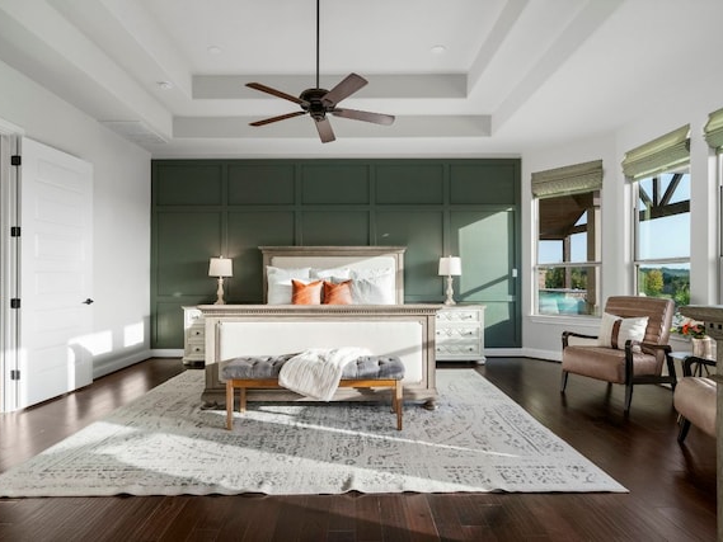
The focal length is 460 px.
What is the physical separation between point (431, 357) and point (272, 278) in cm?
273

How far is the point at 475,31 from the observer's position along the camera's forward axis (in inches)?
162

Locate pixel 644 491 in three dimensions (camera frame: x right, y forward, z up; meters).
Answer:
(1.46, 2.41, -1.14)

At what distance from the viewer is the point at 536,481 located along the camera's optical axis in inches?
97.2

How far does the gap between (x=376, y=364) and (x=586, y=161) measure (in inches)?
164

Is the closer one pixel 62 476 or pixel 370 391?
pixel 62 476

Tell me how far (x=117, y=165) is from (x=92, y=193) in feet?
2.77

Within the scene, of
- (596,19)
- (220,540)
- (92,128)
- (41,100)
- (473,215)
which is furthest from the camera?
(473,215)

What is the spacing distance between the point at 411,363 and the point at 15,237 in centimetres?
344

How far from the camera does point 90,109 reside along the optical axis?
15.1ft

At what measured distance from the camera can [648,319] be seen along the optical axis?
13.7 ft

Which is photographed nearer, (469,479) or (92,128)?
(469,479)

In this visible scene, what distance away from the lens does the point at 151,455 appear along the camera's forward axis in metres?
2.77

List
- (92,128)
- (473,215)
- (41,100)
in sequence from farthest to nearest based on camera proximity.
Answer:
1. (473,215)
2. (92,128)
3. (41,100)

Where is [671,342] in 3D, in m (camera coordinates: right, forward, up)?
(3.02, 4.57, -0.69)

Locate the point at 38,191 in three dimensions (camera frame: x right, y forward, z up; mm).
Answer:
(-2836, 3968, 703)

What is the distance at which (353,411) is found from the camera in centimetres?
367

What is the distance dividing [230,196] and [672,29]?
5064 mm

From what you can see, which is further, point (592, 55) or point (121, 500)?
point (592, 55)

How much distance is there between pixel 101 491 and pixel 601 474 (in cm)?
266

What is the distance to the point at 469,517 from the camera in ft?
7.00

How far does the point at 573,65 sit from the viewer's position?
3.81 metres

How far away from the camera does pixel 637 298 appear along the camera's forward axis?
174 inches
